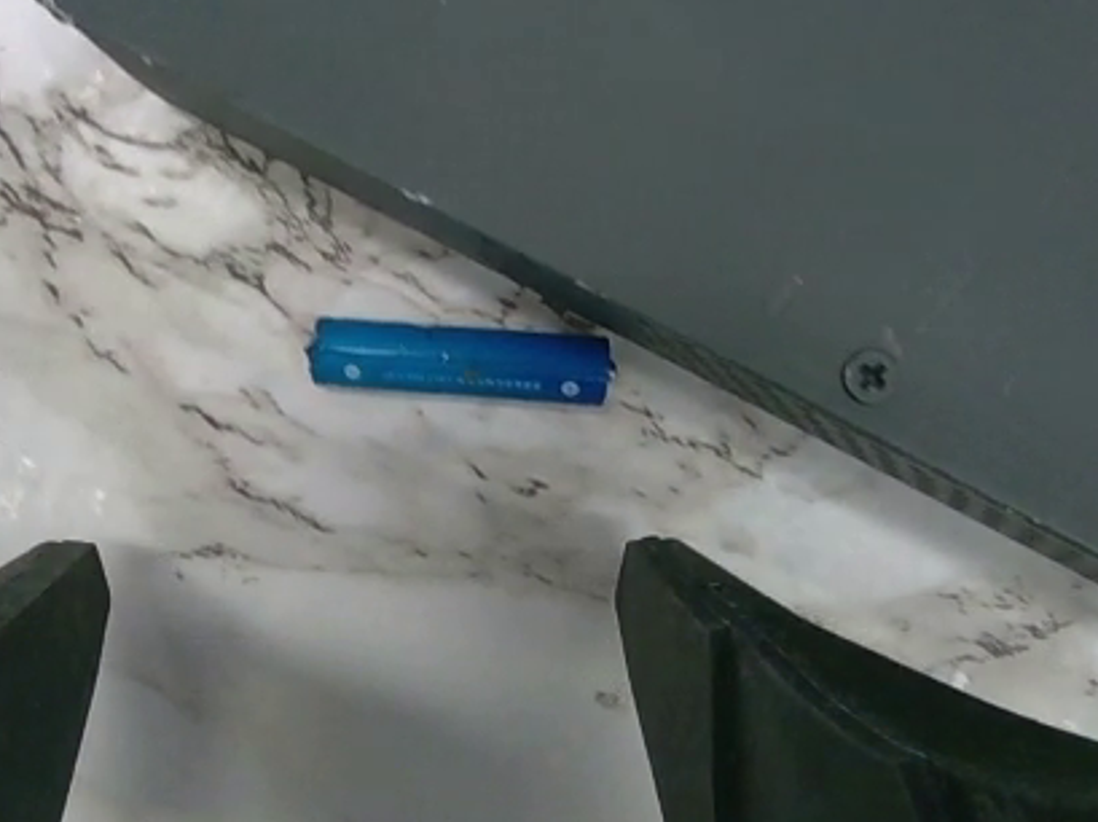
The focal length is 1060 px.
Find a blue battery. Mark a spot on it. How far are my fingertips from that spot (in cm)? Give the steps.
Where the fingertips would meet: pixel (358, 569), depth: about 14.9 cm
Blue battery: pixel (355, 355), depth: about 15.0 cm
Ahead = object depth - fingertip depth = 15.0 - 14.9 = 0.1 cm
Right of the fingertips: about 0.0 cm
Down from the fingertips: about -3.0 cm
Distance = sqrt(ahead^2 + right^2 + down^2) = sqrt(0.1^2 + 0.0^2 + (-3.0)^2) = 3.0 cm
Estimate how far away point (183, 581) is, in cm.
16.5
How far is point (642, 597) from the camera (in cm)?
13.9
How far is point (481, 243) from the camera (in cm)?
12.3
